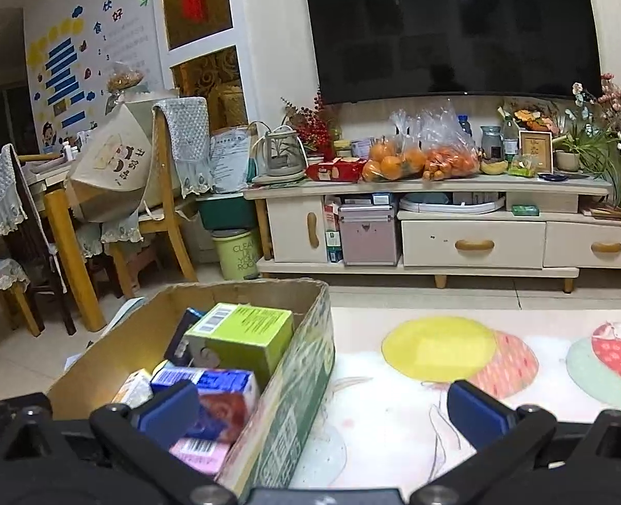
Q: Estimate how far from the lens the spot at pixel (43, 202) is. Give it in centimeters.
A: About 135 cm
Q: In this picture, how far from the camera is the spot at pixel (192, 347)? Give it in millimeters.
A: About 258 mm
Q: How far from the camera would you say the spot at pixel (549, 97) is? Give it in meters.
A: About 1.22 m
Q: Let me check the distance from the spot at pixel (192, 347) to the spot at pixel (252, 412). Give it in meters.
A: About 0.07 m
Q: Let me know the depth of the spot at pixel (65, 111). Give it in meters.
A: About 2.13 m
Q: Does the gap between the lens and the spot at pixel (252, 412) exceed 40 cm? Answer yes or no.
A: No
